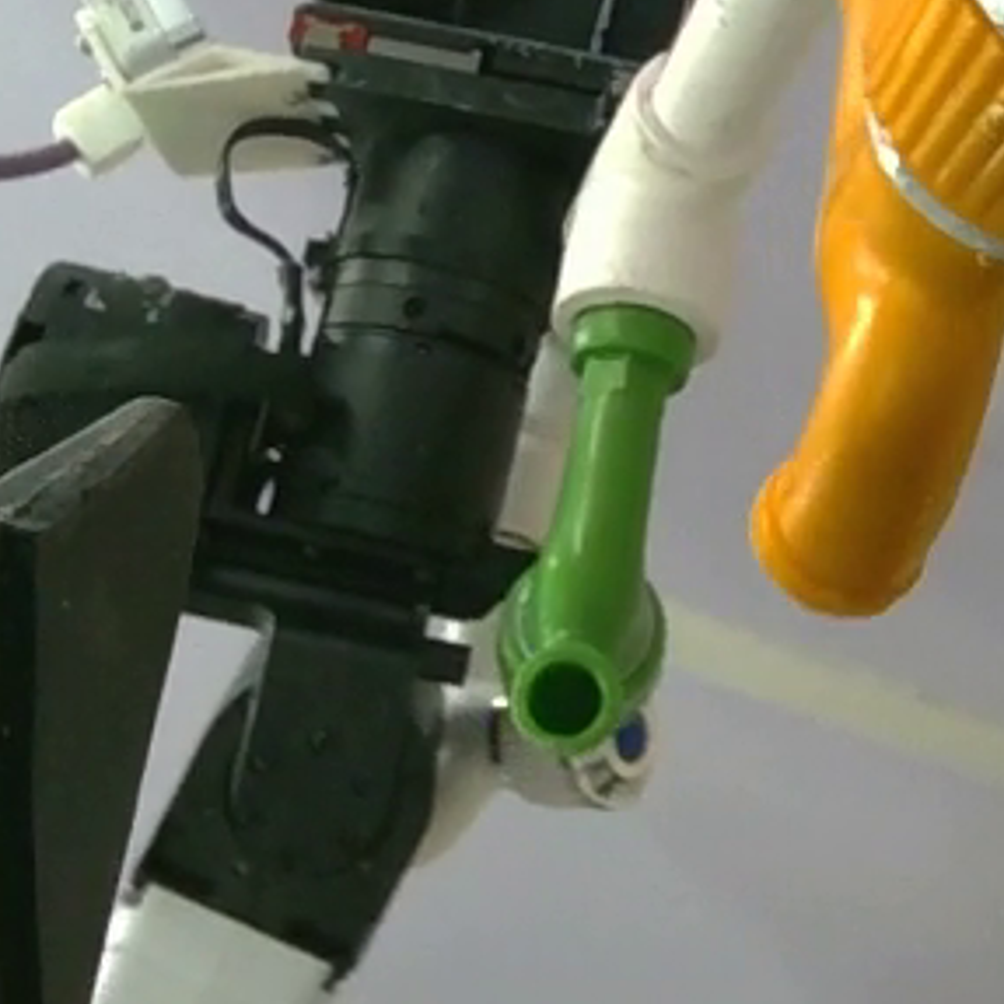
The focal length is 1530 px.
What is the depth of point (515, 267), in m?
0.38
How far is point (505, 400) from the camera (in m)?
0.38
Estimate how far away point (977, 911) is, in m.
0.72
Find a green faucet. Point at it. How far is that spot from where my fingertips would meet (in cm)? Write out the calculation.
Where the fingertips would meet: at (631, 433), depth ≈ 15.0 cm
Green faucet: at (582, 634), depth ≈ 29.2 cm
Ahead = object depth - fingertip depth = 29.2 - 15.0 = 14.2 cm
Right of the fingertips ≈ -1.1 cm
Down from the fingertips ≈ 5.3 cm
Distance = sqrt(ahead^2 + right^2 + down^2) = sqrt(14.2^2 + (-1.1)^2 + 5.3^2) = 15.2 cm
